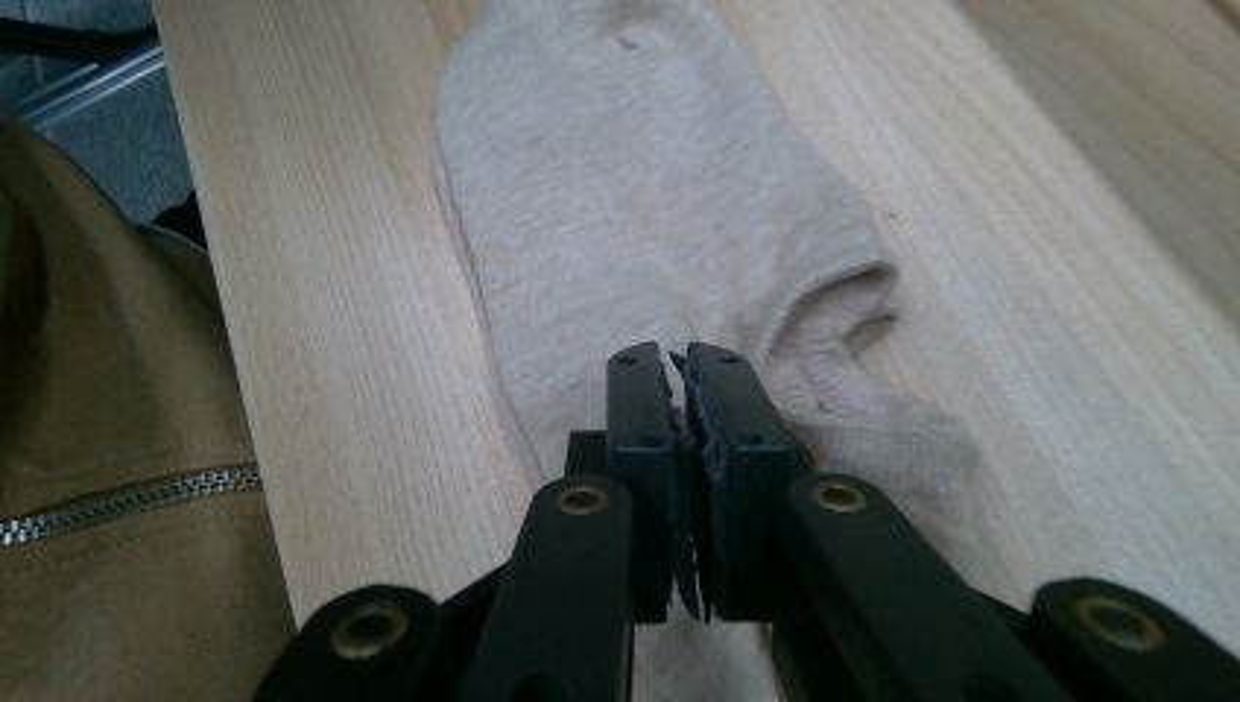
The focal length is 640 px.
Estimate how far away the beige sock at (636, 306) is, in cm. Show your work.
True size: about 8.4 cm
Edge pixels: (495, 353), (870, 230)
Size in pixels = sqrt((870 - 495)^2 + (353 - 230)^2) = 395 px
Depth = focal length * true size / size in pixels = 640 * 8.4 / 395 = 13.6 cm
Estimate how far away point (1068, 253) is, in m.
0.13
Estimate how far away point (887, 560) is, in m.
0.05
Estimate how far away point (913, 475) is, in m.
0.11
